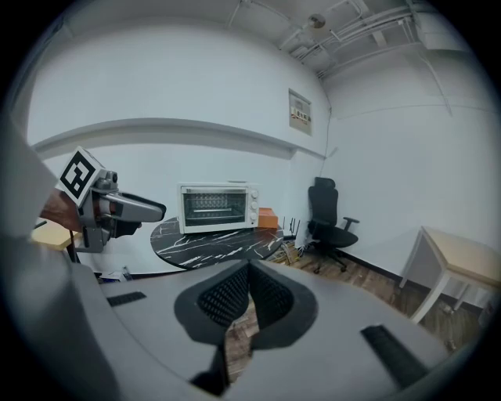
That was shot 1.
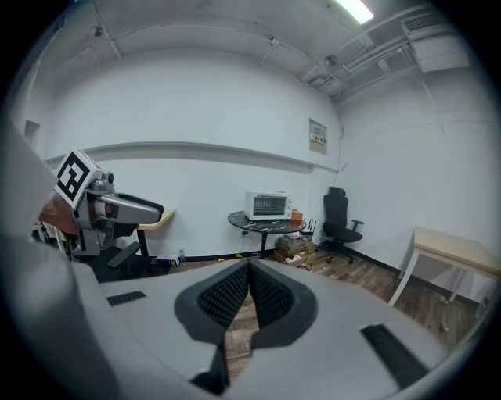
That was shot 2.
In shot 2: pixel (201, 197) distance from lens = 133.8 cm.
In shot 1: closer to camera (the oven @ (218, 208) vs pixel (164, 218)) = The oven @ (218, 208).
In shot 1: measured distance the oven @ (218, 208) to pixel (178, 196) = 20.0 cm.
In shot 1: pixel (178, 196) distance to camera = 49.0 cm.
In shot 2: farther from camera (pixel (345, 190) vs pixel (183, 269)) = Pixel (345, 190).
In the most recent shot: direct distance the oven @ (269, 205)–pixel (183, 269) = 129.6 cm.
